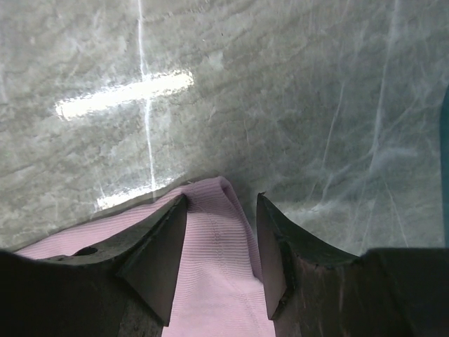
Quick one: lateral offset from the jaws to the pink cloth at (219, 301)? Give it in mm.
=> It comes to 2 millimetres to the left.
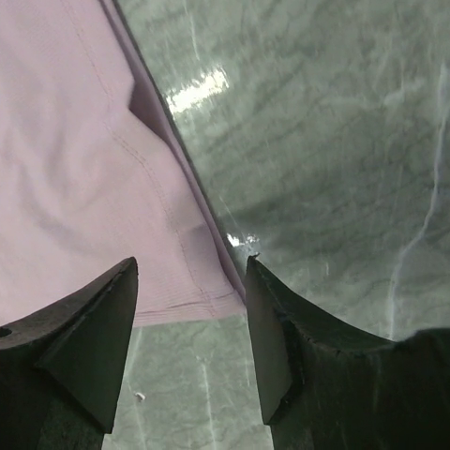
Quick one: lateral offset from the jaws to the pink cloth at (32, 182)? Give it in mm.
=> It comes to 86 millimetres to the left.
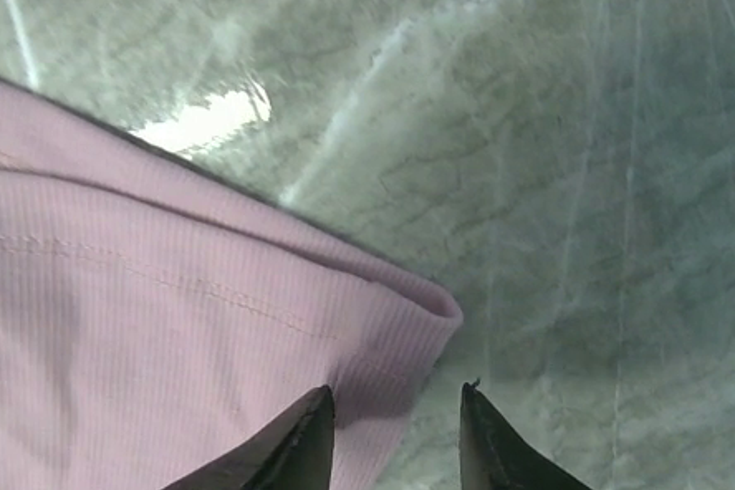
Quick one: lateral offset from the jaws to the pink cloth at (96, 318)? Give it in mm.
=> It comes to 70 millimetres to the left.
